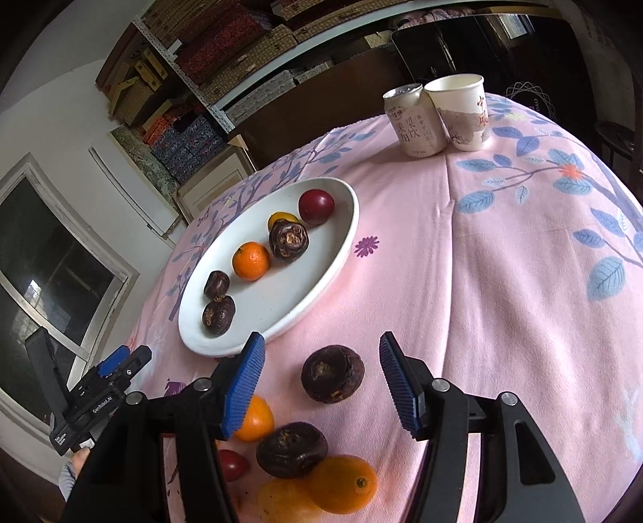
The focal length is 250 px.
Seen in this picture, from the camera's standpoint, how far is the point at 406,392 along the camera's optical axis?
76 mm

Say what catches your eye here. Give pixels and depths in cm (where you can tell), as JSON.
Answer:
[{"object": "dark water chestnut", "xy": [292, 449]}, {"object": "yellow-orange fruit", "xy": [277, 217], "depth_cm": 27.3}, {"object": "red plum", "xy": [316, 206], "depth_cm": 26.1}, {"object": "drink can", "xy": [413, 120], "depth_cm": 23.6}, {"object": "mandarin", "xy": [251, 261], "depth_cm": 25.8}, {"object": "paper cup", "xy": [462, 112], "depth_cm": 19.0}]

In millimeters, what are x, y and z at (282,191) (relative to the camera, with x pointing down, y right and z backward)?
(-122, -61, -349)

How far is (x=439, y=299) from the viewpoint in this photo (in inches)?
6.21

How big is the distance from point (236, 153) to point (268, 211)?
0.978 metres

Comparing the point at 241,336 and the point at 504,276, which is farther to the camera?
the point at 241,336

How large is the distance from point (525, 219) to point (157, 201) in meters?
1.744

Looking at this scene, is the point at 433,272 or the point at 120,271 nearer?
the point at 433,272

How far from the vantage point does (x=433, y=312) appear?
15.4 cm

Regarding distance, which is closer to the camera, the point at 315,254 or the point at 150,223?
the point at 315,254

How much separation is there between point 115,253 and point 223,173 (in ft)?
2.561

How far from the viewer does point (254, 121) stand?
1.021 metres

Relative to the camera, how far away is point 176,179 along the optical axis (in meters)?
1.409

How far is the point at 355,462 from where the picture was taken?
9.9 cm

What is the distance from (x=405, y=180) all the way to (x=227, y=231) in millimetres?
270

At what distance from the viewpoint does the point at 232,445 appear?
0.539ft

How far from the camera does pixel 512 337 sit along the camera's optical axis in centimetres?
11.1

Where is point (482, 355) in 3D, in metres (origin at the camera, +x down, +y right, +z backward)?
(0.047, 0.093, -0.118)
